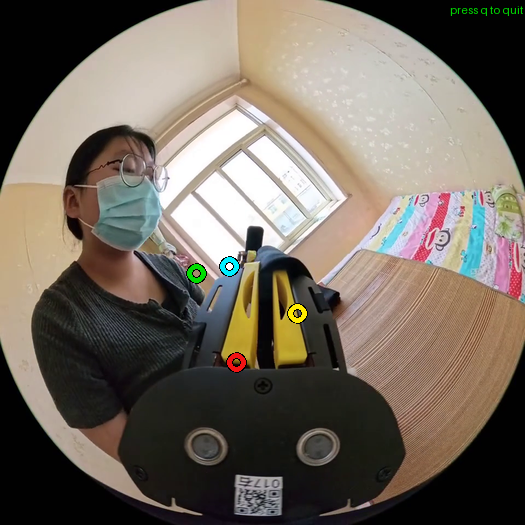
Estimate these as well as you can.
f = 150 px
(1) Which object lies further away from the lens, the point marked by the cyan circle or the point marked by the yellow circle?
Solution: The point marked by the cyan circle lies farther out.
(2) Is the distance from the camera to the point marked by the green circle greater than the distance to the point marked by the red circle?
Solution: Yes
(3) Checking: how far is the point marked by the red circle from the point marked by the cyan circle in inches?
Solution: Estimated: 69.3 inches.
